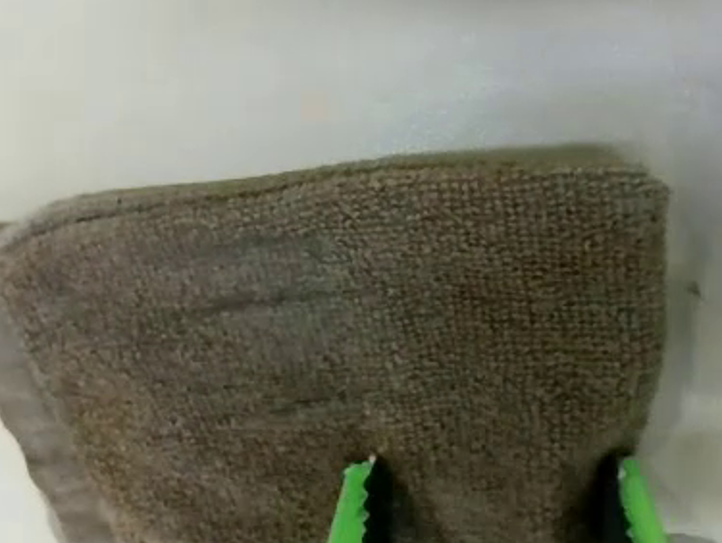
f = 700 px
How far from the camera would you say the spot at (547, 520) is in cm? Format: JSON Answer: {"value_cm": 14.5}
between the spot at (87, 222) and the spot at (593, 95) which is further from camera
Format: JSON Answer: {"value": "spot at (87, 222)"}
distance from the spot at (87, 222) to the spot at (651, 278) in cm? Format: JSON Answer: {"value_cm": 11.9}
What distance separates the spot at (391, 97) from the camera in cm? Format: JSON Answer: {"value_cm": 13.2}
